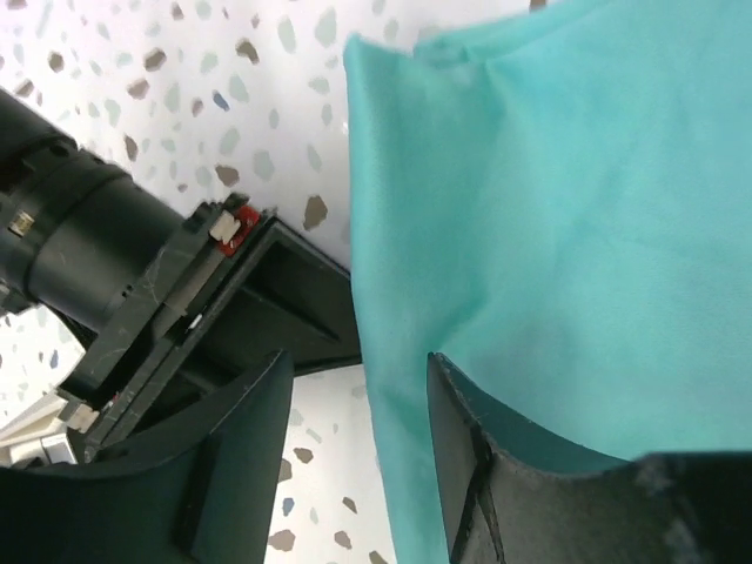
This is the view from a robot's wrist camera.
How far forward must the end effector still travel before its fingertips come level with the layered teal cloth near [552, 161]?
9.2 centimetres

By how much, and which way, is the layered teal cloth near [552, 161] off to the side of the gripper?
right 8.3 centimetres

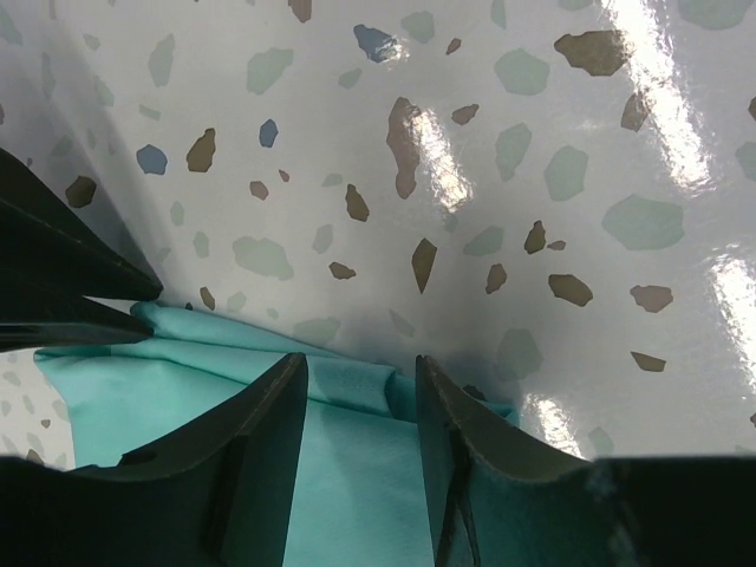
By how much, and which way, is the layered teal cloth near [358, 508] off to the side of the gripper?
left 0.2 centimetres

